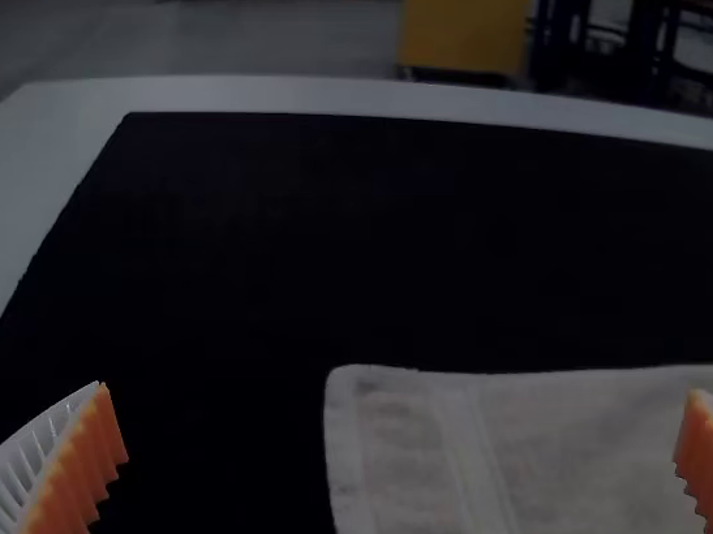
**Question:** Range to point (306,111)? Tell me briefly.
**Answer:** Point (306,111) sits about 924 millimetres away.

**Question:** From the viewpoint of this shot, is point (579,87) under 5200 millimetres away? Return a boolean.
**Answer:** True

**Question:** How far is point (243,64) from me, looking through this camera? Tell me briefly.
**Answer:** About 4198 millimetres from the camera.

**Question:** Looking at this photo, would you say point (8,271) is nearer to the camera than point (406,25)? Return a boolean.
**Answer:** True

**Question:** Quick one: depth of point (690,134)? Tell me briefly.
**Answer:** About 1029 millimetres from the camera.

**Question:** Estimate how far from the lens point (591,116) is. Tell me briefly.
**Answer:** Depth: 1034 millimetres.

